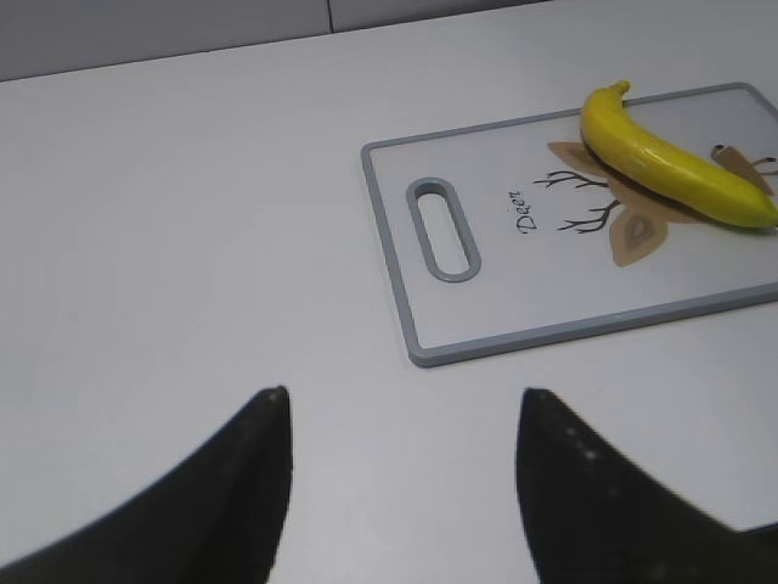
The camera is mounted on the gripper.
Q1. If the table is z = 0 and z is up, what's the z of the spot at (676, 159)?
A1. About 4.0 centimeters.

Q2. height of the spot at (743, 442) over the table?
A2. About 0.0 centimeters.

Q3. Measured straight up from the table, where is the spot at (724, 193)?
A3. About 3.4 centimeters.

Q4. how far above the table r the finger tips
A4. About 22.4 centimeters.

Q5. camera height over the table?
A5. About 33.7 centimeters.

